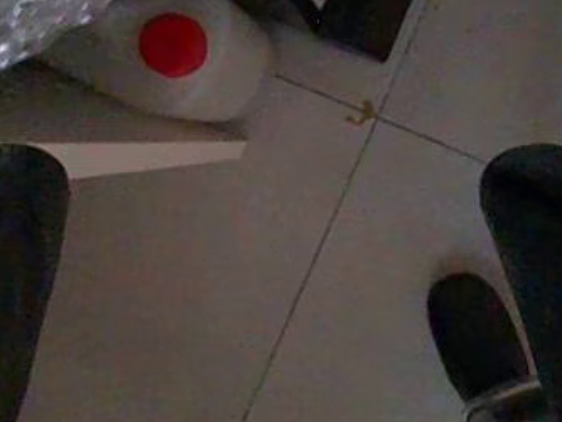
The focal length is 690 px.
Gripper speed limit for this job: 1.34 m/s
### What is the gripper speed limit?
1.34 m/s

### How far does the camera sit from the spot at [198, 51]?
48.9 centimeters

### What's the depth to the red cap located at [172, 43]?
47.6 centimeters

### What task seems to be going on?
Unclear, perhaps picking something up off the floor

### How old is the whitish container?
The photo can't show how old it is.

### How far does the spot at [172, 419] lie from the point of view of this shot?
71.9 centimeters

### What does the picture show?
A dim view of a pale tiled floor with a whitish container bearing a round red part, a pale flat strip, some shiny clear plastic, and dark shapes at the edges.

